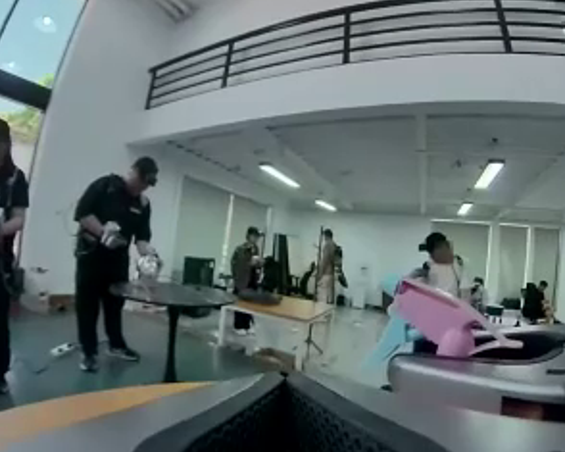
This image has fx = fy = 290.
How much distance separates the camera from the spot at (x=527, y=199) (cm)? 335.8 cm
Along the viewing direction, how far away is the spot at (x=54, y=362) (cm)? 139.3 cm
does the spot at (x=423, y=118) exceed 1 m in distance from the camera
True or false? true
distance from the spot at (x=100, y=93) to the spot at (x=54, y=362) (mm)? 2608 mm
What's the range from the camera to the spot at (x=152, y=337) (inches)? 89.4 in
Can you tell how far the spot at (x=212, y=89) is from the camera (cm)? 268.8 cm
